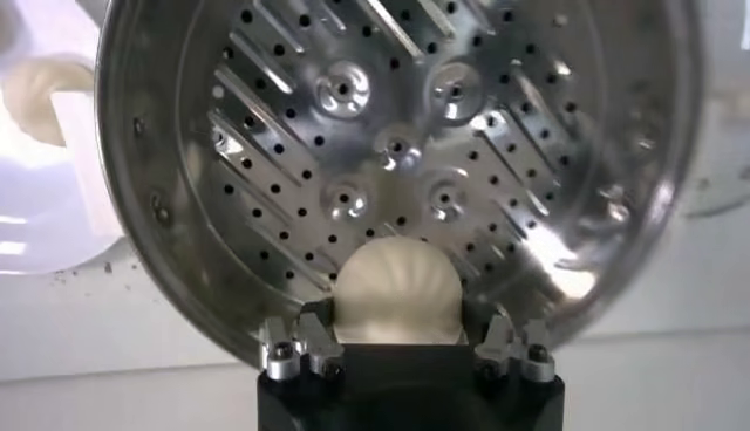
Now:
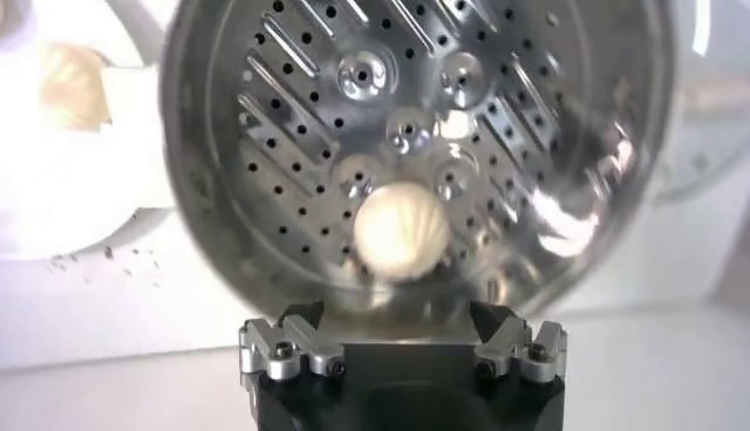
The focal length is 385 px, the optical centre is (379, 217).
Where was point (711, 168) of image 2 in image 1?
out of view
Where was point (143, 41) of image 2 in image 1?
hidden
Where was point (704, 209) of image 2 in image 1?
out of view
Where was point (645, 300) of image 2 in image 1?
[683, 401]
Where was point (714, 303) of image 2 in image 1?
out of view
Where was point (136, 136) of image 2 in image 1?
hidden
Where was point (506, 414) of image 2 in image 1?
on the gripper
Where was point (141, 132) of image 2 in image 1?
hidden
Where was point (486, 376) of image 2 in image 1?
on the gripper
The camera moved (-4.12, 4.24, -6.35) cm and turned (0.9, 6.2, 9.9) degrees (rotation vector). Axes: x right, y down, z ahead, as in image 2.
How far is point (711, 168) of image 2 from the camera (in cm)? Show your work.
In image 1: out of view, so can't triangulate
Depth ~ 59.6 cm
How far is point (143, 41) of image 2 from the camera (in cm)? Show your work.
In image 1: hidden, so can't triangulate
Depth ~ 37.3 cm
